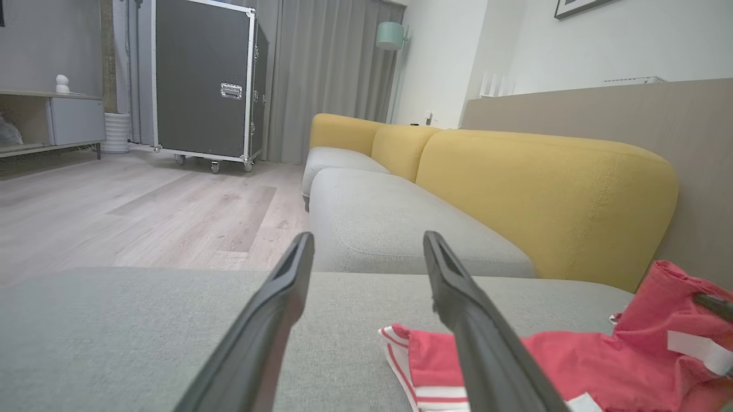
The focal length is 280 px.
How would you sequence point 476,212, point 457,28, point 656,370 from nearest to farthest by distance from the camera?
1. point 656,370
2. point 476,212
3. point 457,28

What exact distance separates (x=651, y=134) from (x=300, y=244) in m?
1.168

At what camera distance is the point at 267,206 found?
1.832 meters

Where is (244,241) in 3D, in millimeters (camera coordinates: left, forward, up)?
(570, 1309, -111)

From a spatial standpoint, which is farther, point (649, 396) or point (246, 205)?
point (246, 205)

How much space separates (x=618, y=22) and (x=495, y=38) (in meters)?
0.713

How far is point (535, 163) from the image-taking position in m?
0.851

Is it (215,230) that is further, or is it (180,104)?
(180,104)

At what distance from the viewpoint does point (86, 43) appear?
7.605 ft

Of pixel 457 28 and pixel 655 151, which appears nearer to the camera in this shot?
pixel 655 151

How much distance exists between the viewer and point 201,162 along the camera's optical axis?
2.752 metres

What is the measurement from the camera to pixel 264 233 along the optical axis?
4.665 feet

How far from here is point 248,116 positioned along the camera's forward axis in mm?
2318

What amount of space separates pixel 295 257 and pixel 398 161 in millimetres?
1979

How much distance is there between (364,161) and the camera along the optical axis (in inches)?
82.89

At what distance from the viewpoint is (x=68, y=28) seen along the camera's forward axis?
2.097m

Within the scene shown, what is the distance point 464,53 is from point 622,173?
162.8 cm

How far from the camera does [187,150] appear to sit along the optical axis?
230.0 centimetres

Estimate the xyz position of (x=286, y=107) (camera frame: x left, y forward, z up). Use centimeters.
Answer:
(96.0, 337.7, 133.2)

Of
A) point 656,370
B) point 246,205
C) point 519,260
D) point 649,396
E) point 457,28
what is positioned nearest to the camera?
point 649,396

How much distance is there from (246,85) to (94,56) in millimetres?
1590

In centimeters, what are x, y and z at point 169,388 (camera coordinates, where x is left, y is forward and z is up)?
(15.1, 20.8, -13.2)

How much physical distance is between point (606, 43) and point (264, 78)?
2.855 m
